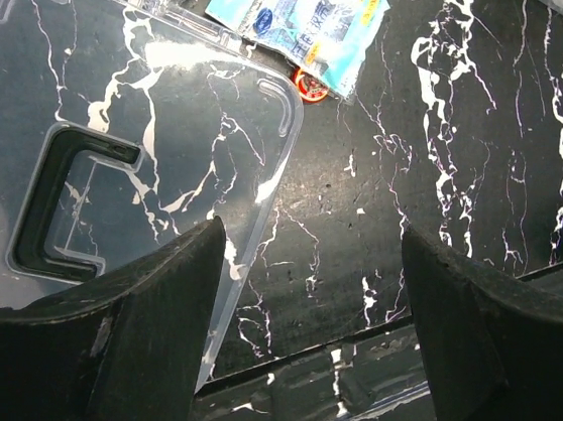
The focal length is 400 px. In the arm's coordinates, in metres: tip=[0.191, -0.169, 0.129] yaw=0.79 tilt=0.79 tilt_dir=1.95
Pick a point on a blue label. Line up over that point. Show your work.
Blue label: at (265, 17)
Spot straight below the gripper: (246, 184)
Error right in the picture ≈ 0.011 m
Error up in the picture ≈ 0.101 m
Picture right, in the arm's axes = (cos(yaw), sin(yaw)) = (cos(0.79), sin(0.79)) = (0.704, 0.710)
Picture up, in the arm's axes = (-sin(yaw), cos(yaw)) = (-0.710, 0.704)
Move = error right × picture right + error up × picture up = 0.011 × (0.704, 0.710) + 0.101 × (-0.710, 0.704) = (-0.064, 0.079) m
Target = tip + move = (0.191, -0.169) + (-0.064, 0.079) = (0.127, -0.090) m
Length of the move = √((-0.064)² + 0.079²) = 0.102 m
Lined up to begin with (within 0.02 m)? 0.102 ≥ 0.02, so no
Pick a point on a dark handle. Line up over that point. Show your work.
Dark handle: at (71, 139)
Spot straight below the gripper: (246, 184)
Error right in the picture ≈ -0.092 m
Error up in the picture ≈ 0.032 m
Picture right, in the arm's axes = (cos(yaw), sin(yaw)) = (cos(0.79), sin(0.79)) = (0.704, 0.710)
Picture up, in the arm's axes = (-sin(yaw), cos(yaw)) = (-0.710, 0.704)
Move = error right × picture right + error up × picture up = -0.092 × (0.704, 0.710) + 0.032 × (-0.710, 0.704) = (-0.087, -0.043) m
Target = tip + move = (0.191, -0.169) + (-0.087, -0.043) = (0.104, -0.212) m
Length of the move = √((-0.087)² + (-0.043)²) = 0.097 m
Lined up to begin with (within 0.02 m)? 0.097 ≥ 0.02, so no
